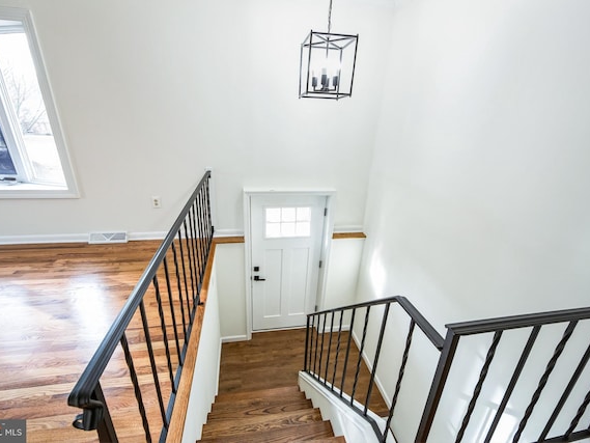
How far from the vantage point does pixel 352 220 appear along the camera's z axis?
3.51m

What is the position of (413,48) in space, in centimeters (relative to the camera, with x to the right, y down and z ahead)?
(107, -158, 245)

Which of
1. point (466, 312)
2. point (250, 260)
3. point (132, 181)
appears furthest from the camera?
point (250, 260)

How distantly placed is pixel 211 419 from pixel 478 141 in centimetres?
305

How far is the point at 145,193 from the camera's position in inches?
111

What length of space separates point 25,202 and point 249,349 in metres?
3.05

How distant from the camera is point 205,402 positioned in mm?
2194

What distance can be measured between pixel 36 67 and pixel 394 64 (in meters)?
3.32

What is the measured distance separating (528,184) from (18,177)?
437cm

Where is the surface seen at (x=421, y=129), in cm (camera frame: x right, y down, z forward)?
(112, -82, 240)

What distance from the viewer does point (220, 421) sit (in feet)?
7.30

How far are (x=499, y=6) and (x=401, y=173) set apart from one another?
4.42ft

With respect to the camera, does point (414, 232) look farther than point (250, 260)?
No

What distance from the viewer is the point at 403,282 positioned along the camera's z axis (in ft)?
8.83

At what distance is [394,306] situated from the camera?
2.84m

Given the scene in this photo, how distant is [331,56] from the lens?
269 cm

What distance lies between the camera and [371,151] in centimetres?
319

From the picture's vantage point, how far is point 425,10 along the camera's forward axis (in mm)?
2265

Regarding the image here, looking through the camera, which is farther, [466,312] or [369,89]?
[369,89]

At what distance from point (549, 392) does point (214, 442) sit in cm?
215

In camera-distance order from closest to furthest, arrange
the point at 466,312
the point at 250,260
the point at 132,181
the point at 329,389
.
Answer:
the point at 466,312
the point at 329,389
the point at 132,181
the point at 250,260

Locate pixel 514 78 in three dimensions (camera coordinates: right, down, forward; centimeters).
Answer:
(128, -84, 160)
